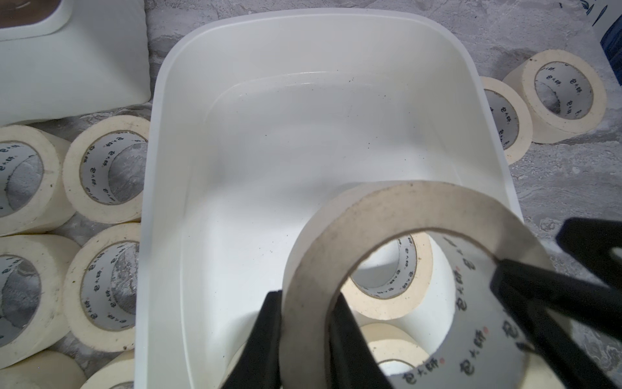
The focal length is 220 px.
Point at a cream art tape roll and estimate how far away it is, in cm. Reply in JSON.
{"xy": [117, 133], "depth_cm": 25.2}
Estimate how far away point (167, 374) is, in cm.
18.1
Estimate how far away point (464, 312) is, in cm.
10.5
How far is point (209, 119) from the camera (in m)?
0.28
